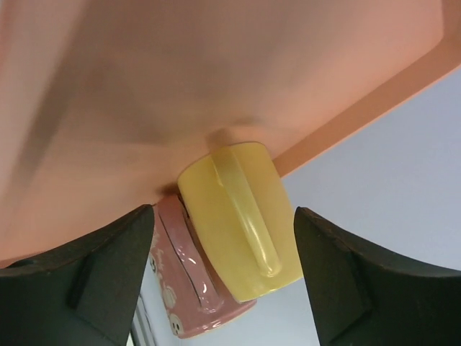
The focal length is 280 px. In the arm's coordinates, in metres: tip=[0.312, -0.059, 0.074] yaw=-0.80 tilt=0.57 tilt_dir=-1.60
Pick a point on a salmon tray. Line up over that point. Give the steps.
Salmon tray: at (145, 86)
Going straight down, the gripper lands at: (188, 128)
Error right in the picture ≈ -0.012 m
Error up in the picture ≈ 0.046 m
Picture right, in the arm's axes = (cos(yaw), sin(yaw)) = (cos(-0.80), sin(-0.80)) = (0.697, -0.717)
Picture up, in the arm's axes = (-sin(yaw), cos(yaw)) = (0.717, 0.697)
Move = error right * picture right + error up * picture up = -0.012 * (0.697, -0.717) + 0.046 * (0.717, 0.697) = (0.025, 0.041) m
Goal = tip + move = (0.312, -0.059) + (0.025, 0.041) = (0.337, -0.018) m
Distance to move = sqrt(0.025^2 + 0.041^2) = 0.048 m
Lined up to begin with (within 0.02 m)? 0.048 >= 0.02, so no
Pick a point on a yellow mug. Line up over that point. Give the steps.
Yellow mug: at (238, 217)
Going straight down, the gripper lands at: (188, 128)
Error right in the picture ≈ 0.008 m
Error up in the picture ≈ -0.031 m
Picture right, in the arm's axes = (cos(yaw), sin(yaw)) = (cos(-0.80), sin(-0.80)) = (0.697, -0.717)
Picture up, in the arm's axes = (-sin(yaw), cos(yaw)) = (0.717, 0.697)
Move = error right * picture right + error up * picture up = 0.008 * (0.697, -0.717) + (-0.031) * (0.717, 0.697) = (-0.017, -0.027) m
Goal = tip + move = (0.312, -0.059) + (-0.017, -0.027) = (0.295, -0.086) m
Distance to move = sqrt((-0.017)^2 + (-0.027)^2) = 0.032 m
Lined up to begin with (within 0.02 m)? 0.032 >= 0.02, so no
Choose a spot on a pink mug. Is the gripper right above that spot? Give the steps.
Pink mug: at (195, 289)
Going straight down, the gripper lands at: (188, 128)
Error right in the picture ≈ -0.041 m, ignoring height (the point only appears right of the landing spot because of the viewpoint)
Error up in the picture ≈ -0.100 m
Picture right, in the arm's axes = (cos(yaw), sin(yaw)) = (cos(-0.80), sin(-0.80)) = (0.697, -0.717)
Picture up, in the arm's axes = (-sin(yaw), cos(yaw)) = (0.717, 0.697)
Move = error right * picture right + error up * picture up = -0.041 * (0.697, -0.717) + (-0.100) * (0.717, 0.697) = (-0.100, -0.040) m
Goal = tip + move = (0.312, -0.059) + (-0.100, -0.040) = (0.212, -0.099) m
Distance to move = sqrt((-0.100)^2 + (-0.040)^2) = 0.108 m
Lined up (within 0.02 m)? 0.108 >= 0.02, so no
